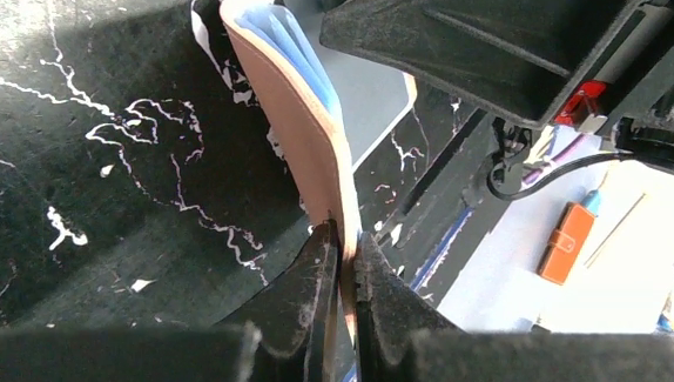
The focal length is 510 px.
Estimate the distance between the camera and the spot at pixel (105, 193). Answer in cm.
15

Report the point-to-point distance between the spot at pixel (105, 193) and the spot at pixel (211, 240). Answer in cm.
5

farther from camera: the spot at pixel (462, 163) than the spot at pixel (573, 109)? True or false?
true

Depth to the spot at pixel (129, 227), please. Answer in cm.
16

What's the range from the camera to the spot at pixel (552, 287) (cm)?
77

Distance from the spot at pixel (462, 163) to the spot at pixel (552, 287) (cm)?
51

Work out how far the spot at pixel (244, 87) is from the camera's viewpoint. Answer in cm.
17

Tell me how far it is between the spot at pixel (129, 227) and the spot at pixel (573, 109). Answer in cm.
15

